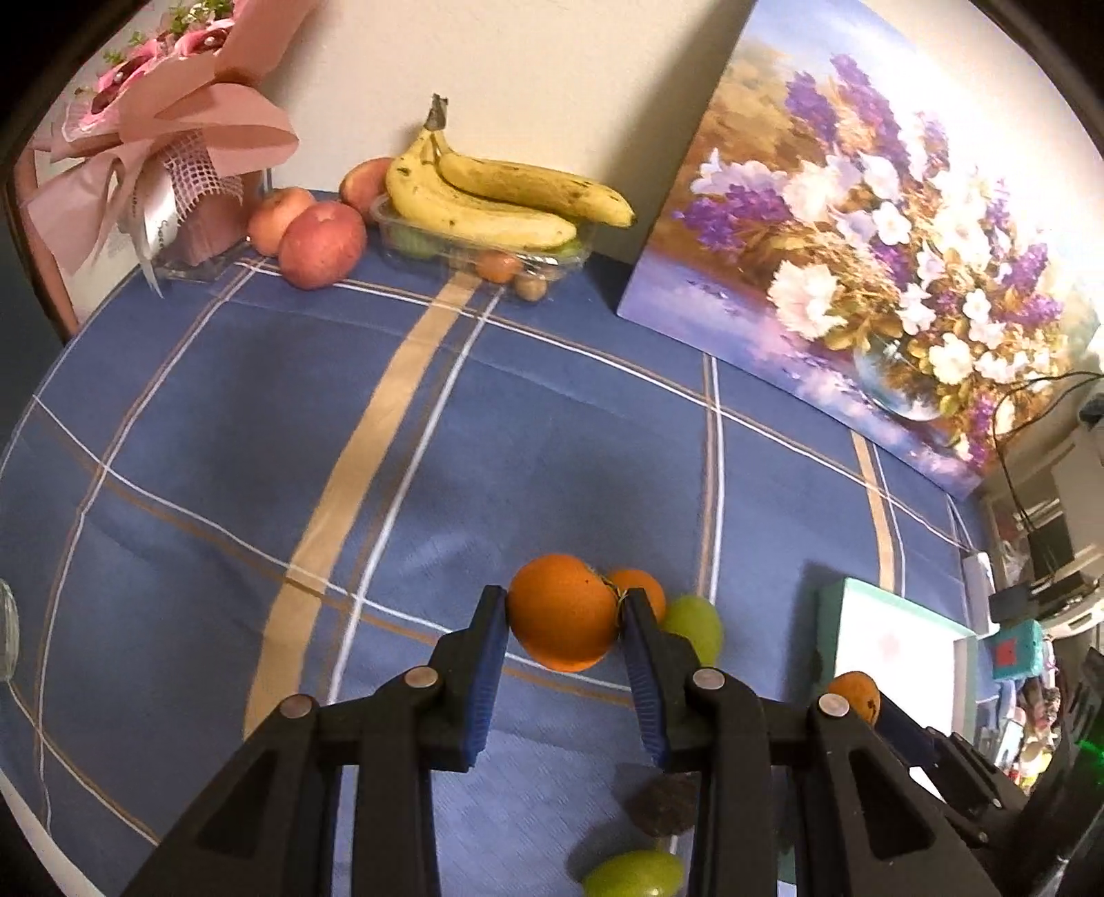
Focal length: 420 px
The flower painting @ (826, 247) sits 25.9 centimetres from the camera.
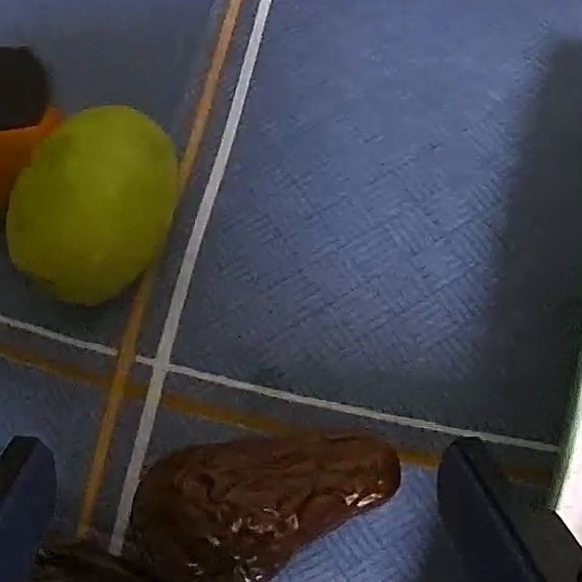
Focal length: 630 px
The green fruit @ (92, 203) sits 13.6 centimetres from the camera.
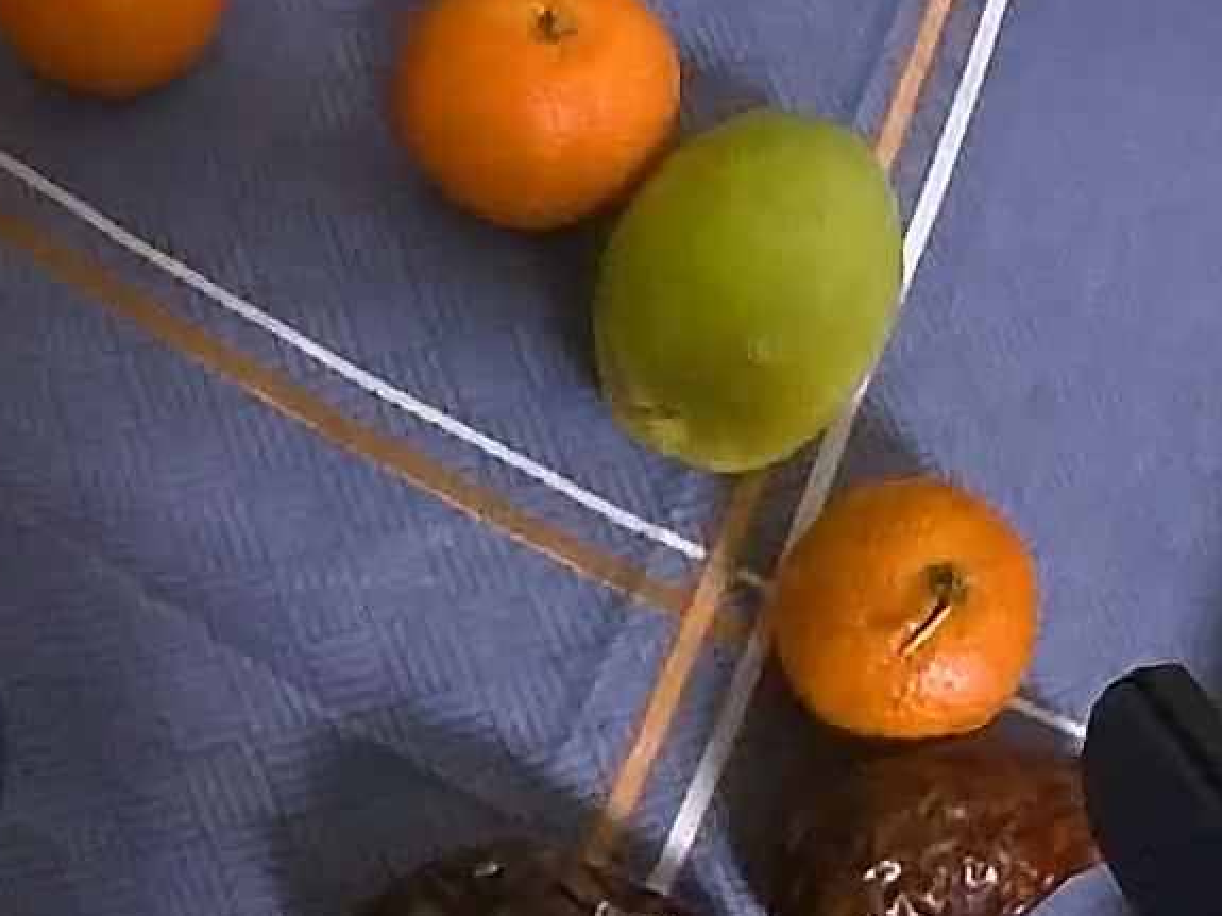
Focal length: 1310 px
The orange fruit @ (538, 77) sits 16.6 centimetres from the camera.
